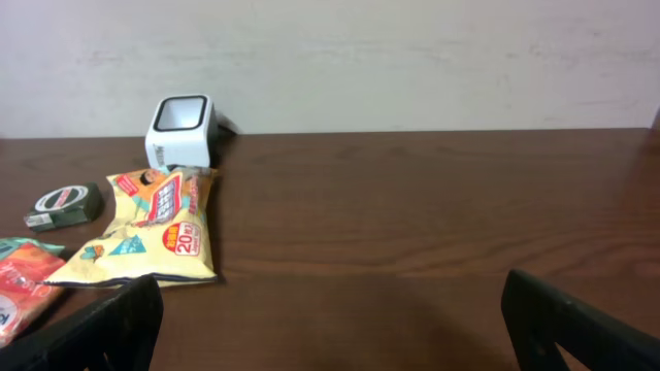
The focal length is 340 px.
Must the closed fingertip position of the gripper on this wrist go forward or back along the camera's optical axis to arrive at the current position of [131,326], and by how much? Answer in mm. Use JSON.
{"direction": "back", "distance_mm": 18}

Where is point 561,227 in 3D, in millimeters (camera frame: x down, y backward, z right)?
(47, -361, 255)

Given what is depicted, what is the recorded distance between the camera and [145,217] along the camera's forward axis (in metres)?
0.362

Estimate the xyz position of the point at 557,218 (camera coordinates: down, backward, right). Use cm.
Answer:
(4.0, -37.3, 25.9)

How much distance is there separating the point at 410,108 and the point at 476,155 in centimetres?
14.4

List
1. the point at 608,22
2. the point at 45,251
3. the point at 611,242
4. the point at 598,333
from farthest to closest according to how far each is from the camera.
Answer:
the point at 608,22
the point at 611,242
the point at 45,251
the point at 598,333

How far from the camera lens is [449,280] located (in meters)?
0.303

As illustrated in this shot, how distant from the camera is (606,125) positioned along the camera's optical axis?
604mm

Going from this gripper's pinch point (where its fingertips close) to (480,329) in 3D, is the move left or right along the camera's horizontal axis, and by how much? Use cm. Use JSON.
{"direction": "right", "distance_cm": 12.0}

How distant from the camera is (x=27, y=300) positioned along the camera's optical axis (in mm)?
272

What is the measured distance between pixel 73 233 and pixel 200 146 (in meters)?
0.183

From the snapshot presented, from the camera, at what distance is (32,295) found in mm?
276

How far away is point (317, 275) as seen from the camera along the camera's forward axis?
0.316 meters

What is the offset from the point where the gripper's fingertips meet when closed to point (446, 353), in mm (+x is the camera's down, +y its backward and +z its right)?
(90, -148, 87)

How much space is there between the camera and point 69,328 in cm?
6.6

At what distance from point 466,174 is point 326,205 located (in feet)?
0.675

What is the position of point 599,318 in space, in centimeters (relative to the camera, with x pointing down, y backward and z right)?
(2.6, -6.4, 5.3)

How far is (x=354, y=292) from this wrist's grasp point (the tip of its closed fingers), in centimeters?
21.3

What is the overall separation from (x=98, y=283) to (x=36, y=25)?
511 millimetres

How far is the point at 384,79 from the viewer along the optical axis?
0.569 meters

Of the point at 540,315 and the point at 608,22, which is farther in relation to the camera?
the point at 608,22

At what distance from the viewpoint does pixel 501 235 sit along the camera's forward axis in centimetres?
35.3

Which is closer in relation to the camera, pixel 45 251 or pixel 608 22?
pixel 45 251

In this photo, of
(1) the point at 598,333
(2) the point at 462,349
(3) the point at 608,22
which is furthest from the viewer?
(3) the point at 608,22

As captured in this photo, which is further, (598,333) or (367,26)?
(367,26)

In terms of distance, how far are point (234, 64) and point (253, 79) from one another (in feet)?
0.126

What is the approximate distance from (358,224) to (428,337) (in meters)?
0.151
